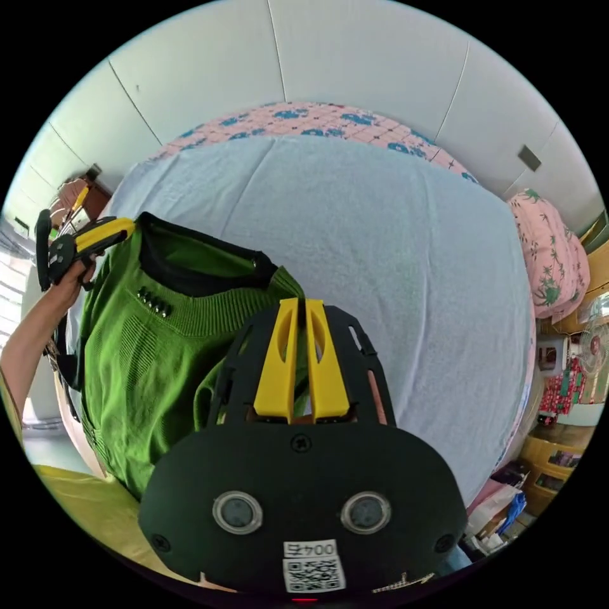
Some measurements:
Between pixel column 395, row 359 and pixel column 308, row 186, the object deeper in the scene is pixel column 308, row 186.
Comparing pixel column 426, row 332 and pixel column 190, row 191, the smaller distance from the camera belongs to pixel column 426, row 332.
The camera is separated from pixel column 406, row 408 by 15.3 cm.
